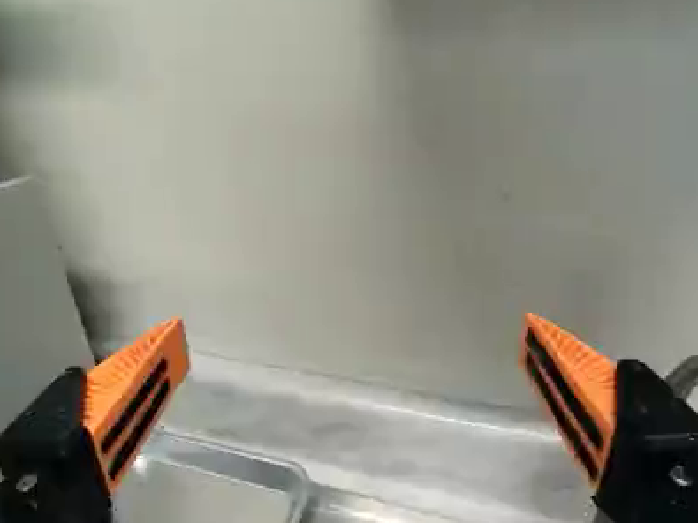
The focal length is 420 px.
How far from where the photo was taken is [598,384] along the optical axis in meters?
0.137

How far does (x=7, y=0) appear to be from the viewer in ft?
1.201

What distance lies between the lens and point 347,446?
45.3 centimetres

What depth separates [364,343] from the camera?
1.401 ft

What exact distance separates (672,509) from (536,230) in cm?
25.6

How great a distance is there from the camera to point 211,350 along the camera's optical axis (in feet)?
1.612

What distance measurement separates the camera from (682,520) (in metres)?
0.098

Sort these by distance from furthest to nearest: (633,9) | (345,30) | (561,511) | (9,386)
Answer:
(561,511) > (9,386) > (345,30) > (633,9)

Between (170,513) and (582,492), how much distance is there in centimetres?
39.1

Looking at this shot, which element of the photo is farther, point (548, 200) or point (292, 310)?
point (292, 310)

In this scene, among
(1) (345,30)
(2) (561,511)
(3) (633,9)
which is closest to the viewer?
(3) (633,9)

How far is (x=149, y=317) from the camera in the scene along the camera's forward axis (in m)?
0.496

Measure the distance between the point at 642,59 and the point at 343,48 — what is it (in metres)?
0.202

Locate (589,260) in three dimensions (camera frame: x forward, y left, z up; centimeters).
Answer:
(33.1, -18.8, 0.1)

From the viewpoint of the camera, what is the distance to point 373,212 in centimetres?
36.2

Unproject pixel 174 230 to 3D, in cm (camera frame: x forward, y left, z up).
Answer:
(43.0, 17.9, 3.3)

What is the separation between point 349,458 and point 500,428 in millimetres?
159

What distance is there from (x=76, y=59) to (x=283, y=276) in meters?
0.277

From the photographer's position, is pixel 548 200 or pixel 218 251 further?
pixel 218 251

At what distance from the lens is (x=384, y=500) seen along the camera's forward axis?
44.2 centimetres

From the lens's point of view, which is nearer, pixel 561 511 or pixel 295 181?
pixel 295 181

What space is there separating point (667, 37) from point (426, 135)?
0.531ft

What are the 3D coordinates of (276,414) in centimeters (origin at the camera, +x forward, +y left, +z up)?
(46.5, 7.8, -16.2)
